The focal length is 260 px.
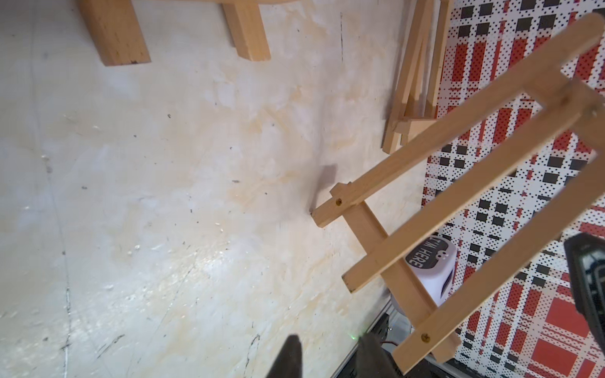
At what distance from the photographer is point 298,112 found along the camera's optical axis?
10.18 inches

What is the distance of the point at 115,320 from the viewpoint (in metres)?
0.178

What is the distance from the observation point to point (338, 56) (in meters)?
0.285

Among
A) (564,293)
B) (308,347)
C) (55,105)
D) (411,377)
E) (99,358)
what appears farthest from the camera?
(564,293)

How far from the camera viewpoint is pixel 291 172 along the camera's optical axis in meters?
0.269

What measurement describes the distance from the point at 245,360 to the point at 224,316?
2.63 inches

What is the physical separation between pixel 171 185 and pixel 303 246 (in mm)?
165

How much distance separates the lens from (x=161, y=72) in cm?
17.1

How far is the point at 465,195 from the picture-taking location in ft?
0.701

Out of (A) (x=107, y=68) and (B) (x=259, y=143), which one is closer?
(A) (x=107, y=68)

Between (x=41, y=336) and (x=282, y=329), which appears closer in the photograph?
(x=41, y=336)

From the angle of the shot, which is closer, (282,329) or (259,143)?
(259,143)

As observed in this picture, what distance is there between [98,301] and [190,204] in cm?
7.5

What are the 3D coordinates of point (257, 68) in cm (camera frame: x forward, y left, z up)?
(21.8, 3.5, 9.0)

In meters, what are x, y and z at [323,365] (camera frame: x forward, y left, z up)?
(0.404, -0.036, -0.266)

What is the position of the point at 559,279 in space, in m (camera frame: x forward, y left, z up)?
(0.489, -0.545, -0.179)

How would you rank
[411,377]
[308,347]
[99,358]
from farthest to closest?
1. [411,377]
2. [308,347]
3. [99,358]

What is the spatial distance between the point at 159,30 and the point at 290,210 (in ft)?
0.564

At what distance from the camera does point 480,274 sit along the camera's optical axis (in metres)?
0.213

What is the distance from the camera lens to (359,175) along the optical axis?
14.52 inches

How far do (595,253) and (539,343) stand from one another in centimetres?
60.3

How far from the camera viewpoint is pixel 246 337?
268 millimetres

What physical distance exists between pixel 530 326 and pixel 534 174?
0.342 metres
